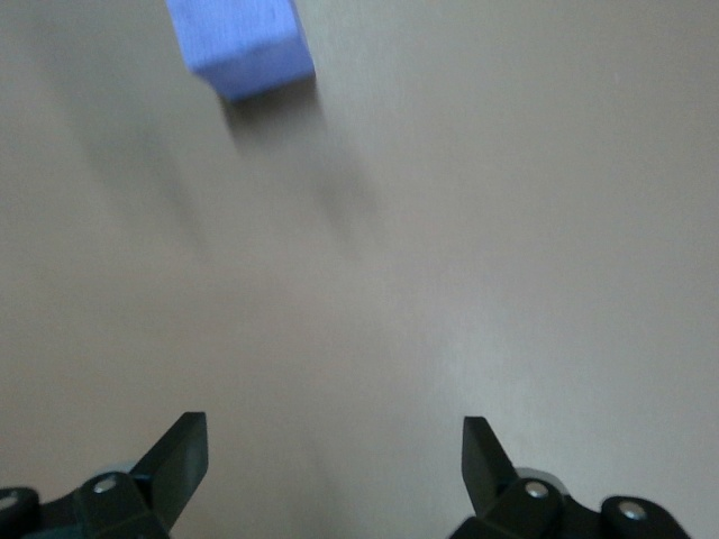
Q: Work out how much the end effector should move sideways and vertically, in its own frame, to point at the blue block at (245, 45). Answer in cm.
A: Shift 4.8cm to the left and 17.1cm up.
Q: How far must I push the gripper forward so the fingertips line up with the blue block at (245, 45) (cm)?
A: 6.5cm in the pointing direction.
